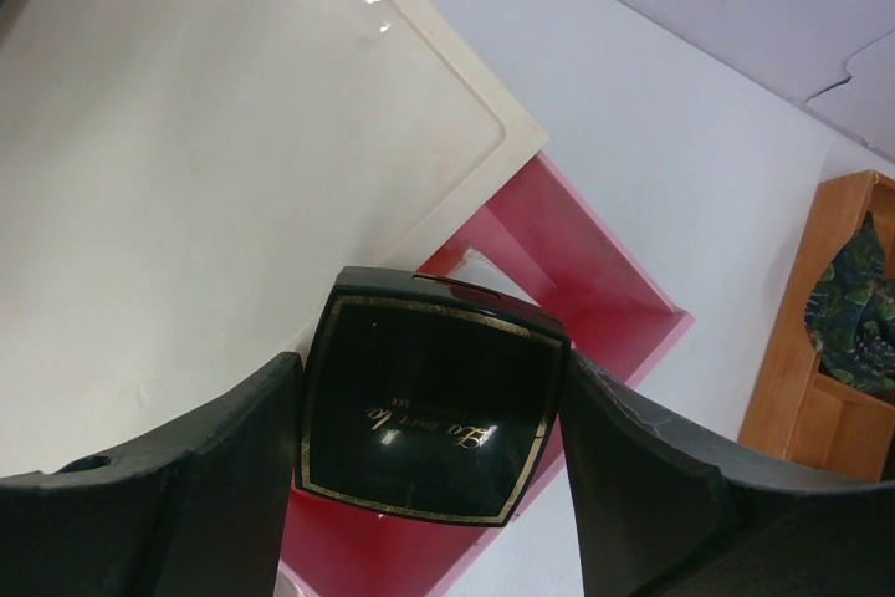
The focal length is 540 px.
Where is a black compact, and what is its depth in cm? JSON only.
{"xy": [428, 417], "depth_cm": 13.4}
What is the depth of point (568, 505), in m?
0.418
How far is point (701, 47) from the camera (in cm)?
44.5
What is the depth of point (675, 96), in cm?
44.1
